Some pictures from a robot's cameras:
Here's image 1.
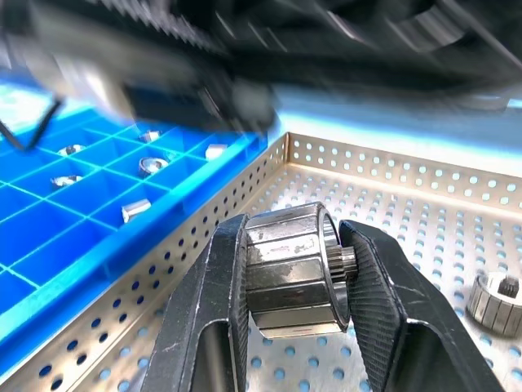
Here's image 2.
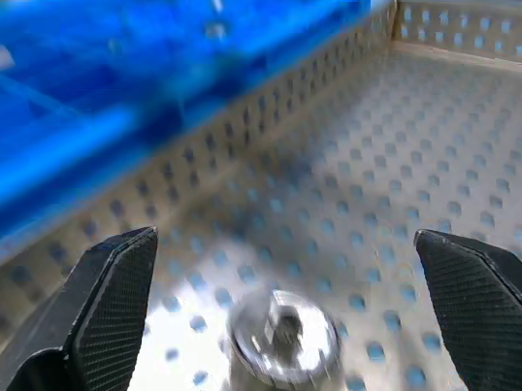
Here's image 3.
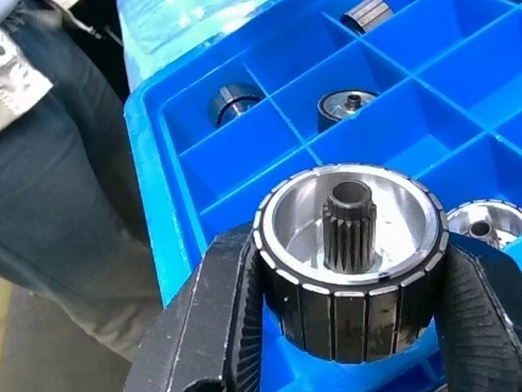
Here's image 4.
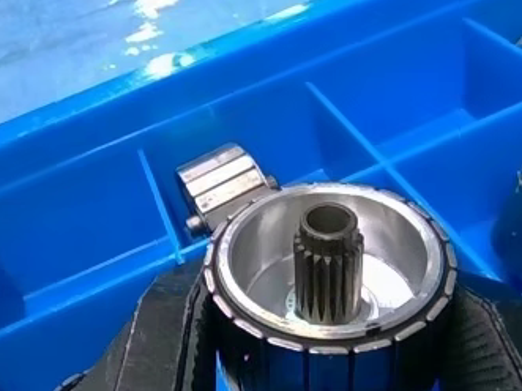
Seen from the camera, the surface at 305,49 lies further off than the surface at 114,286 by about 3.5 centimeters.
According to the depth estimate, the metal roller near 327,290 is 8.1 centimeters from the camera.
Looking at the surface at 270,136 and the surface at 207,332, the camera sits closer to the surface at 207,332.
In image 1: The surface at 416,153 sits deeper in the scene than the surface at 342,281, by 32.2 centimeters.
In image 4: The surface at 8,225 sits 16.5 centimeters from the camera.
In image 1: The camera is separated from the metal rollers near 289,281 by 8.0 centimeters.
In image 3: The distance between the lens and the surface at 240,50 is 27.1 centimeters.
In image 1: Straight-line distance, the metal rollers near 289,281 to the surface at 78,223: 19.8 centimeters.
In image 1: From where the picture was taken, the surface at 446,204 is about 32.1 centimeters away.
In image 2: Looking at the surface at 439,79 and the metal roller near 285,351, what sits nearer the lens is the metal roller near 285,351.
